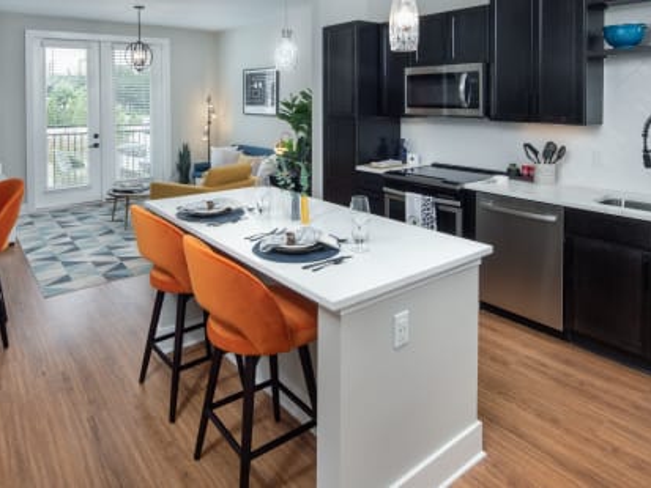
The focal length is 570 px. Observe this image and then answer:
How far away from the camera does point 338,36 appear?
196 inches

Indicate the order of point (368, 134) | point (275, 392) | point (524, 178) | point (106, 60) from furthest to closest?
1. point (106, 60)
2. point (368, 134)
3. point (524, 178)
4. point (275, 392)

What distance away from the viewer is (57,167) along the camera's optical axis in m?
7.91

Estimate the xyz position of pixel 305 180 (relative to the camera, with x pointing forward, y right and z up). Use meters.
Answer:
(6.01, -0.22, 0.68)

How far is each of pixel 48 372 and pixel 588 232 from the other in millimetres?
3180

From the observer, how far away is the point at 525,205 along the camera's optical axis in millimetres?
3612

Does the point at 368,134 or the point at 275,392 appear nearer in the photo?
the point at 275,392

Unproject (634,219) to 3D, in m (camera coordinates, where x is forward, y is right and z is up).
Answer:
(3.03, 1.64, 0.13)

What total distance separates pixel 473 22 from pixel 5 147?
626 cm

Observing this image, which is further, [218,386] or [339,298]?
[218,386]

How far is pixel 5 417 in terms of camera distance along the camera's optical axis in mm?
2686

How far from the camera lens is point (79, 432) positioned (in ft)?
8.43

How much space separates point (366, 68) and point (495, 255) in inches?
81.1

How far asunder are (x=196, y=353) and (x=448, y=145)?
9.02ft

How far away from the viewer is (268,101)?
7981 millimetres

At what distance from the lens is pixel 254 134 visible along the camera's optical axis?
847cm

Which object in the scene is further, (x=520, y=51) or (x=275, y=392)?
(x=520, y=51)

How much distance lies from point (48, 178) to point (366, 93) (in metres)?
5.14

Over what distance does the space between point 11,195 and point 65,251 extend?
86.6 inches

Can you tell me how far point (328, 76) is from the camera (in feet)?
16.8

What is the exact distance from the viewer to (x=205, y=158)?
367 inches

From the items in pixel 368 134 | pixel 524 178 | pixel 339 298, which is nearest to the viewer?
pixel 339 298

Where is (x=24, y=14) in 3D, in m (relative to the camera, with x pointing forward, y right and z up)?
(7.31, -3.92, 2.98)
